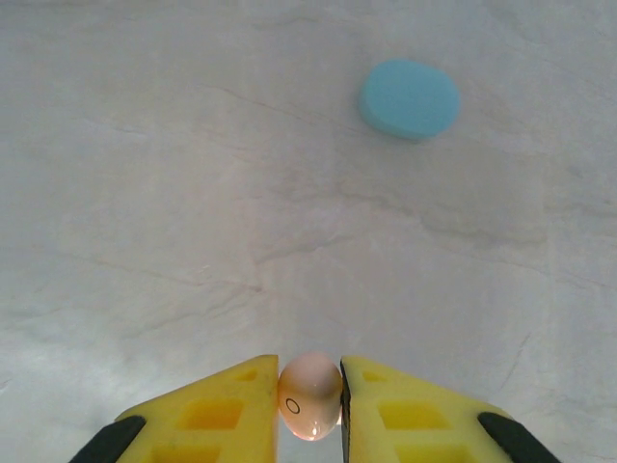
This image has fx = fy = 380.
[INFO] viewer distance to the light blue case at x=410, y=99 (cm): 22
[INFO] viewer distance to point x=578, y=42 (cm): 27
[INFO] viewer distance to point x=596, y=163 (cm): 27
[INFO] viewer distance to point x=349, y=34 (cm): 24
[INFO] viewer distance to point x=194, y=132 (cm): 23
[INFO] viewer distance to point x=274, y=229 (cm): 24
